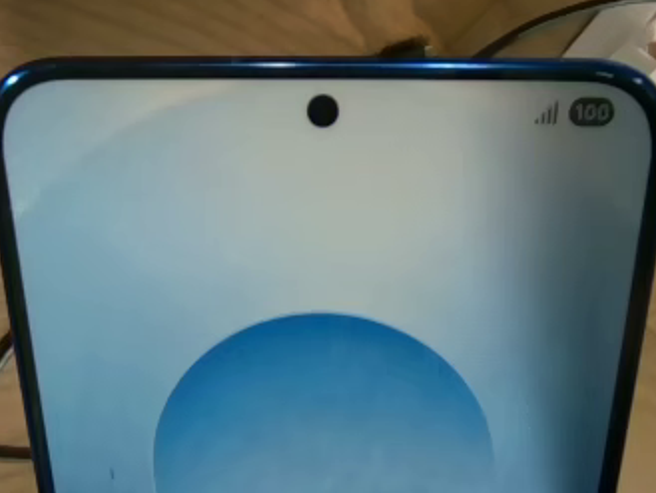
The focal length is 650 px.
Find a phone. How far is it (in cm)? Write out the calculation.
Pixel: (329, 244)
Opposite edges: (20, 379), (633, 379)
Span in pixels = 633 - 20 = 613 px
Actual span ~ 7.4 cm
Distance = focal length * actual span / span in pixels = 650 * 7.4 / 613 = 7.8 cm
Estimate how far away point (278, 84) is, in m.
0.067
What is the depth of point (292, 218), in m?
0.072
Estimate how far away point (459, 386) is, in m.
0.078
